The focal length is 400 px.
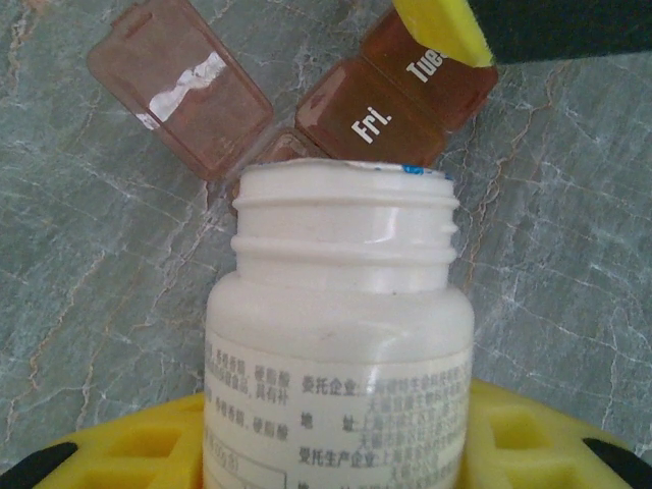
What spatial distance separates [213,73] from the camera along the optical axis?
0.10 m

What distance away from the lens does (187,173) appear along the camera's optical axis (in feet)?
0.41

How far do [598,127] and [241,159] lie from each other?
13.7 cm

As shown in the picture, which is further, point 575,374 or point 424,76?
point 575,374

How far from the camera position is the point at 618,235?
0.15 m

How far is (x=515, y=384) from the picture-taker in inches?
5.29

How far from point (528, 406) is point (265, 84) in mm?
117

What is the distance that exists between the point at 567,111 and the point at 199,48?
13.5 centimetres

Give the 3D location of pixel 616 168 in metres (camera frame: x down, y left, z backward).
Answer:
(-0.029, -0.113, -0.151)

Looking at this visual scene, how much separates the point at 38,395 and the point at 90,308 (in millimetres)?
27

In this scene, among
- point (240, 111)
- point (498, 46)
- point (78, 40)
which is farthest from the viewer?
point (78, 40)

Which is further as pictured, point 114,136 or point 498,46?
point 114,136

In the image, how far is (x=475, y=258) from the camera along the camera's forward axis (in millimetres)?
137

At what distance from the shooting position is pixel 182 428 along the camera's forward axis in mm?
70

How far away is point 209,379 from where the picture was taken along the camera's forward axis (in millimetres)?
65

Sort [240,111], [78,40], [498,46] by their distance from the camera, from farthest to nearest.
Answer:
1. [78,40]
2. [240,111]
3. [498,46]

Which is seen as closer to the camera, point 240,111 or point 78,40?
point 240,111

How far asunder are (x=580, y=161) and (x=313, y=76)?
0.341 ft

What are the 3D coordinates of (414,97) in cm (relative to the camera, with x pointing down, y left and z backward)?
(-4.3, -2.7, -11.6)

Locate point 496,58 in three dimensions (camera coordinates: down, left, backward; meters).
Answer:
(-0.038, -0.036, -0.080)

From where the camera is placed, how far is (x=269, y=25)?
135mm

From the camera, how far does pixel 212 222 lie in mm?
124
